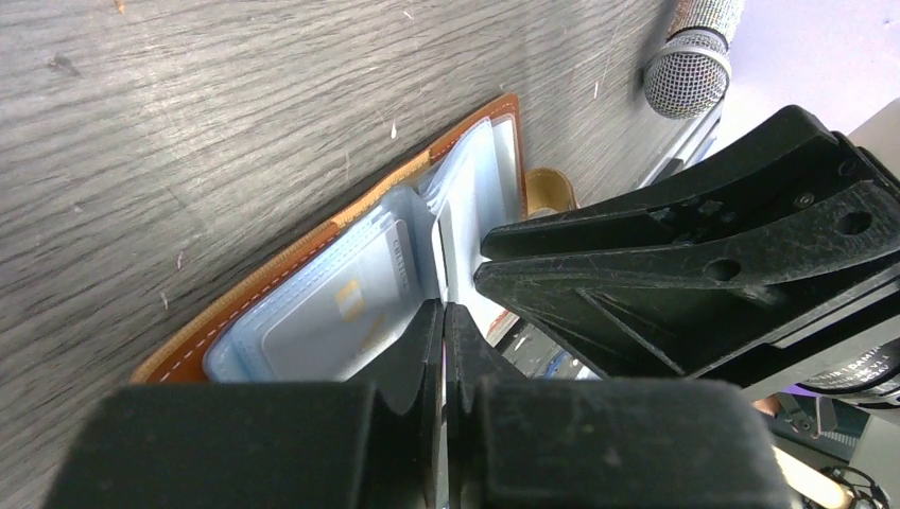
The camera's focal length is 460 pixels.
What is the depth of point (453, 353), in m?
0.098
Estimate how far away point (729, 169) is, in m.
0.161
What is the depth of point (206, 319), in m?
0.103
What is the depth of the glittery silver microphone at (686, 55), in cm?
26.3
